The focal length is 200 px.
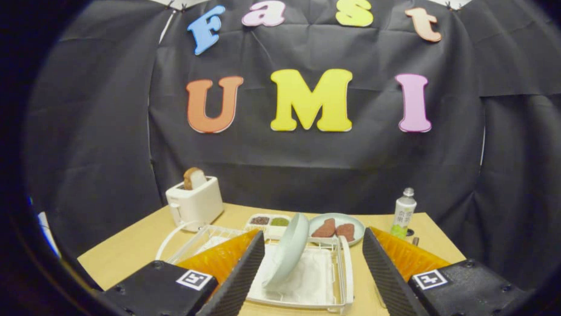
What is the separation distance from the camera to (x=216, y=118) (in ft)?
2.785

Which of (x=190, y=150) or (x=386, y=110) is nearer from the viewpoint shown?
(x=386, y=110)

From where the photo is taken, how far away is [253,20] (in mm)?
719

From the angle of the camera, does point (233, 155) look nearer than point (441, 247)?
No

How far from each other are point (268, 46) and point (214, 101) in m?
0.376

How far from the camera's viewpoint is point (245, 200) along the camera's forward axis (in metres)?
0.907

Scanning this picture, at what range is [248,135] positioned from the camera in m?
0.850

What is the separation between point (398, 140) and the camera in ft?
2.345

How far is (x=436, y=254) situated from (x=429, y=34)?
109.3cm

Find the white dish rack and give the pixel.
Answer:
(340, 287)

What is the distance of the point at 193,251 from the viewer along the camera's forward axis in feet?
1.455

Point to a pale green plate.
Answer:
[288, 248]

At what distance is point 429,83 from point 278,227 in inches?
36.47

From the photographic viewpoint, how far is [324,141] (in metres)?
0.800

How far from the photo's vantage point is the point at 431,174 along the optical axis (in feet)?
2.252

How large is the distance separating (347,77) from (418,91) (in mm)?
333

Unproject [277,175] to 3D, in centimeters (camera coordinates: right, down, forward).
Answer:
(-1.5, 9.0, 85.9)

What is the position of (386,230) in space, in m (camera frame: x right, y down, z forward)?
(0.347, 0.288, 0.548)
